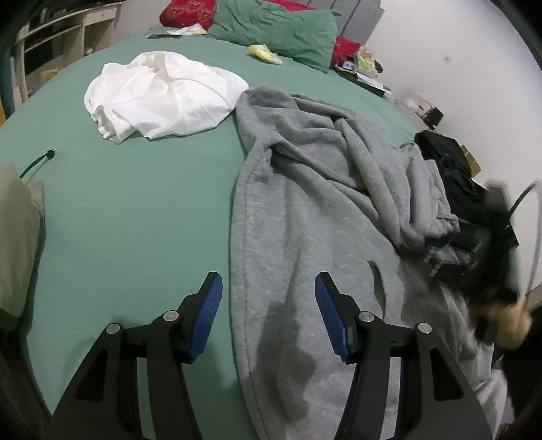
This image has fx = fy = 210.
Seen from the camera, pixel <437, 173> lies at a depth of 396 millimetres.
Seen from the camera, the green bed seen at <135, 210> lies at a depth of 159 millimetres.
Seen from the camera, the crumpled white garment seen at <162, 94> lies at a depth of 219 millimetres.
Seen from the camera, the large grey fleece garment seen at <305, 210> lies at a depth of 213 millimetres.
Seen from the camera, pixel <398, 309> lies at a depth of 168 millimetres.
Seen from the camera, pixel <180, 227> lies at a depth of 167 millimetres.
